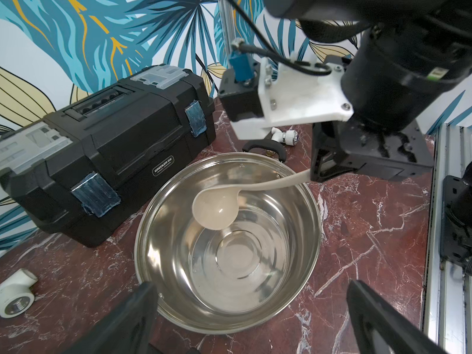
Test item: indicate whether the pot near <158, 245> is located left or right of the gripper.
left
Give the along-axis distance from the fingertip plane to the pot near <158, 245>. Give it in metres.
0.166 m
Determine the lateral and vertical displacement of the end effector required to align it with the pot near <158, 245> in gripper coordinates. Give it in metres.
0.143 m left, then 0.139 m down
